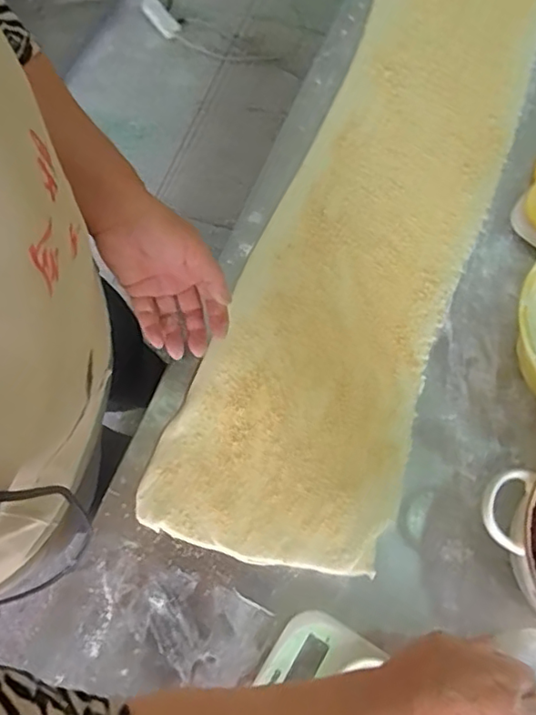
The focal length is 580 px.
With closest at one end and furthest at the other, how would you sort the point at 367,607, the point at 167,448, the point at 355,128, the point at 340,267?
the point at 367,607 → the point at 167,448 → the point at 340,267 → the point at 355,128

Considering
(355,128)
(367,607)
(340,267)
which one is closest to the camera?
(367,607)

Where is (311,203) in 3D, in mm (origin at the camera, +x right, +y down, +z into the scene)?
(53, -184, 692)

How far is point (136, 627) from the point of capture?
53.9 centimetres

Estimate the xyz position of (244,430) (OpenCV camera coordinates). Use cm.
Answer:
(-2.3, 7.5, 59.5)

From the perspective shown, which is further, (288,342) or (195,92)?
(195,92)

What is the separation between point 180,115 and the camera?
5.718ft

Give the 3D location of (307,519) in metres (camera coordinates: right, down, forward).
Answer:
(0.039, 0.156, 0.556)

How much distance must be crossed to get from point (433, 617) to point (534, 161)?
0.563 meters

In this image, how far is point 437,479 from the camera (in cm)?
57.6

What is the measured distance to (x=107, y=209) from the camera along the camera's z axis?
48.8 cm

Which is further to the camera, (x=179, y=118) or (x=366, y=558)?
(x=179, y=118)

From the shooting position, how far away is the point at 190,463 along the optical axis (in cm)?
58.2

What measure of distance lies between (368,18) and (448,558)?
2.323 ft

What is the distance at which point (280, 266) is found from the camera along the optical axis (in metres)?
0.665

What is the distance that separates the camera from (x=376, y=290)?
2.114 feet

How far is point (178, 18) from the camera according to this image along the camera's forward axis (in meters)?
1.806

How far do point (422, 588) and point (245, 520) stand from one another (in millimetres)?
178

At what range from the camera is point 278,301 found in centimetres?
64.5

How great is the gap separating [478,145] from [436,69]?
0.128 metres

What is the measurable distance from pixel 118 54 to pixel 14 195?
6.005 feet

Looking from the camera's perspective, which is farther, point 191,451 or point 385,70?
point 385,70

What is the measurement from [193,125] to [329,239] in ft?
4.055
